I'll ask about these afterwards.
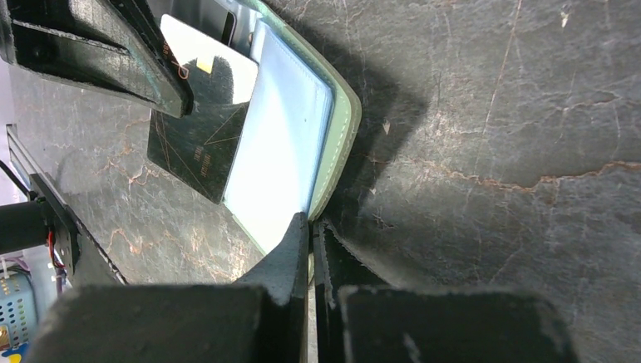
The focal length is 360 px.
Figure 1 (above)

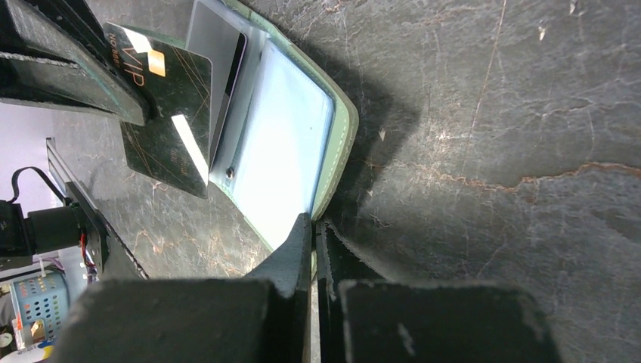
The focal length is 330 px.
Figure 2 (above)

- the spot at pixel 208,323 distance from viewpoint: 3.1 cm.
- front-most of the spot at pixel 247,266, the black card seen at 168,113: The black card seen at 168,113.
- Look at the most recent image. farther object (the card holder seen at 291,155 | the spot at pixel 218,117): The spot at pixel 218,117.
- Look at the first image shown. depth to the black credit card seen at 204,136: 18.3 cm.
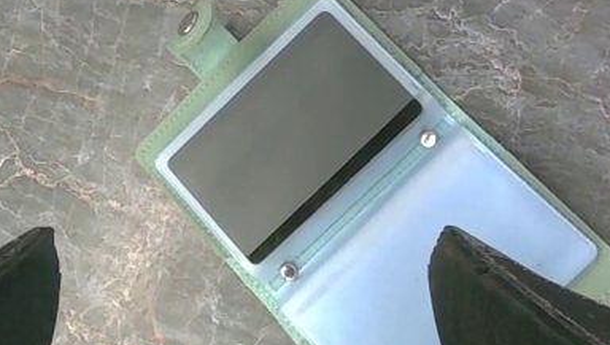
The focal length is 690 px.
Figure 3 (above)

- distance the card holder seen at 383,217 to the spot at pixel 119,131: 11.4 cm.
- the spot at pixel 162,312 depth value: 27.4 cm.
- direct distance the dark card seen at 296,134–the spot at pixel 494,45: 8.0 cm.
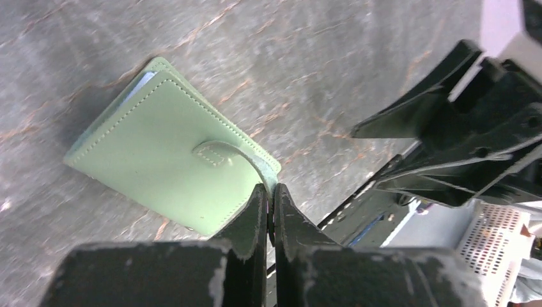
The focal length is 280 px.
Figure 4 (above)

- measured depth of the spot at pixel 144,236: 18.3 cm.
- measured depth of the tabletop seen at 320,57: 26.0 cm.
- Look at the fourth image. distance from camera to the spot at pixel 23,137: 13.5 cm.
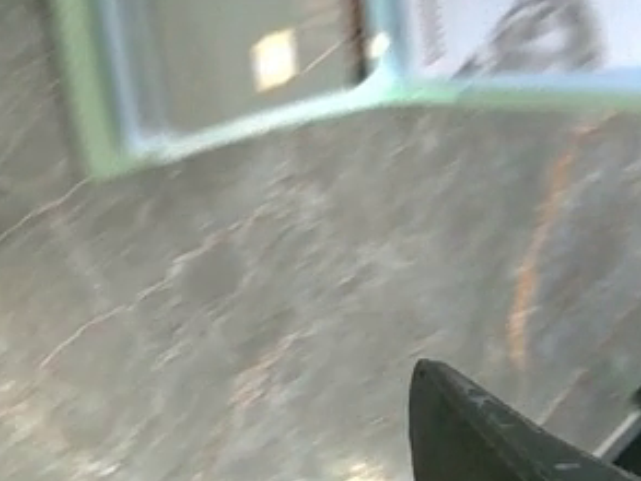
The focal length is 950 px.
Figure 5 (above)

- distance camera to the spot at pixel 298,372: 25.5 cm.
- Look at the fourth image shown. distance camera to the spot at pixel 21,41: 12.9 cm.
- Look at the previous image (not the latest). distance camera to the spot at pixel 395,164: 40.2 cm.
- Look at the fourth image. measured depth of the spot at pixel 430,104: 25.1 cm.
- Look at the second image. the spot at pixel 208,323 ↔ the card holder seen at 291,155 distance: 12.0 cm.
